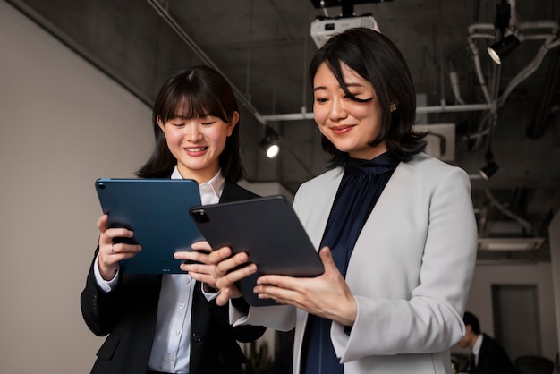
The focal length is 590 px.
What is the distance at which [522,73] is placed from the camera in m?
5.72

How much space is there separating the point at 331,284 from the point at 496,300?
15.2 m

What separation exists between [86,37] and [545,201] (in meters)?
8.79

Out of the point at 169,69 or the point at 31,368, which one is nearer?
the point at 31,368

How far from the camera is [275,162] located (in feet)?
28.9

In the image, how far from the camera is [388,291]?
118cm

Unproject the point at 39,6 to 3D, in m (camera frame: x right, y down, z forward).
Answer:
(-1.64, -1.23, 4.01)

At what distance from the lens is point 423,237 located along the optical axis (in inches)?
47.6

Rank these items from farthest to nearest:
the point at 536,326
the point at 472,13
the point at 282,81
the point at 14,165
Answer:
the point at 536,326
the point at 282,81
the point at 472,13
the point at 14,165

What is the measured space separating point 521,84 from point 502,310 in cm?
893

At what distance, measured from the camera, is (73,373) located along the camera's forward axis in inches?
177

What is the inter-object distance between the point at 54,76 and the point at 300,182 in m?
5.15

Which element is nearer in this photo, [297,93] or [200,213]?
[200,213]

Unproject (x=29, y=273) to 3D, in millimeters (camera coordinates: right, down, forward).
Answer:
(-1715, 590, 4004)

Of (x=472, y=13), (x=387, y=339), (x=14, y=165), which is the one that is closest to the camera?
(x=387, y=339)

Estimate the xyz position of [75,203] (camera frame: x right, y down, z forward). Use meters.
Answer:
(-1.58, 0.13, 4.52)

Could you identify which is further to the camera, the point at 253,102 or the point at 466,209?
the point at 253,102

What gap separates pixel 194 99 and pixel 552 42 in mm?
4639

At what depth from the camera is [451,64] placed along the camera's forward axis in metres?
6.68

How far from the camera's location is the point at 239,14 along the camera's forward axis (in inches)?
240

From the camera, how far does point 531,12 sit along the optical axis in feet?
19.0

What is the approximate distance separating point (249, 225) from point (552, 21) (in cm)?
504

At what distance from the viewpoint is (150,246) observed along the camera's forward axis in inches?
57.8
